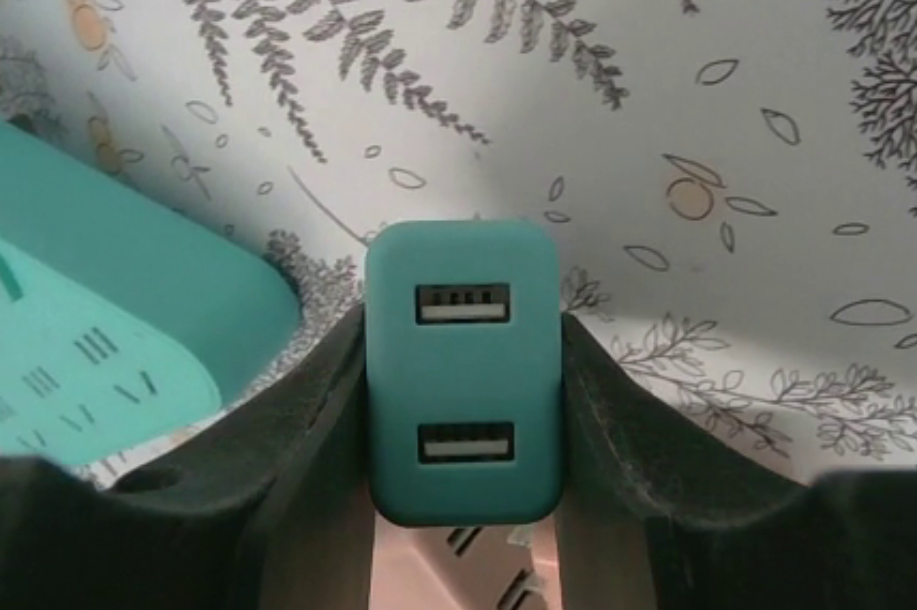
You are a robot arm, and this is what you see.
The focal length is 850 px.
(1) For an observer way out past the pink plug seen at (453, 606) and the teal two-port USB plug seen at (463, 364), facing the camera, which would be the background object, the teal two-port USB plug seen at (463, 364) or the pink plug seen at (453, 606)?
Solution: The teal two-port USB plug.
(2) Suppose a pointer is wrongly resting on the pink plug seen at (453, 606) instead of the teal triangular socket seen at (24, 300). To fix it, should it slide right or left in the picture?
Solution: Left.
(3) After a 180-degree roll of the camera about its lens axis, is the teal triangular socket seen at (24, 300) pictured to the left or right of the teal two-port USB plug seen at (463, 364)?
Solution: Right.
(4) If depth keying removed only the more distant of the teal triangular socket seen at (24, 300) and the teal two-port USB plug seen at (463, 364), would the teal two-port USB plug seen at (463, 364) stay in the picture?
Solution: Yes.
